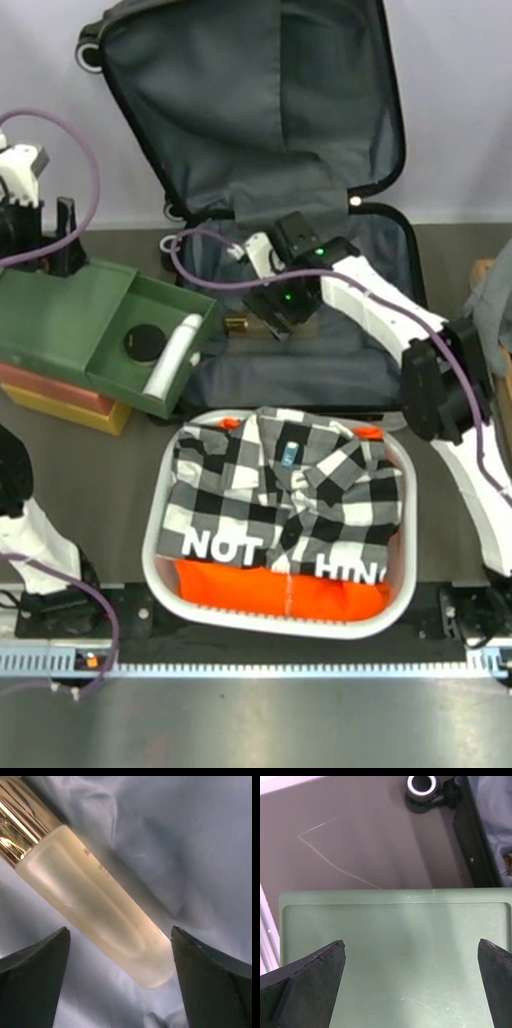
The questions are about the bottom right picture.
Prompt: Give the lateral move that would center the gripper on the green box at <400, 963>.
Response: left 8mm

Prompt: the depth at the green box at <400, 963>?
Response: roughly 191mm

